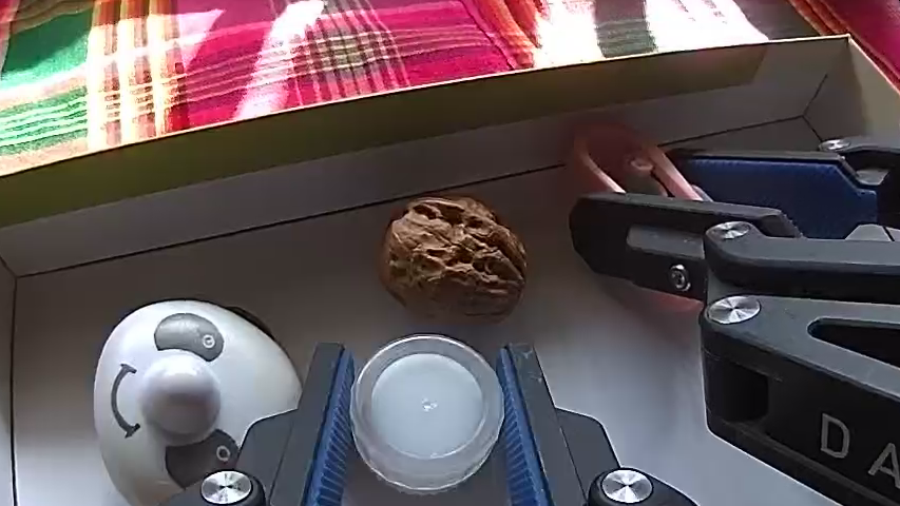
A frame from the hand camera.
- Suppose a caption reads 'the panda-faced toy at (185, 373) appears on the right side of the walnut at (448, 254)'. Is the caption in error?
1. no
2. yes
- 2
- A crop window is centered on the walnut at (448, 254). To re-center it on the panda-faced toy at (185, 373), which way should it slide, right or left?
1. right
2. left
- 2
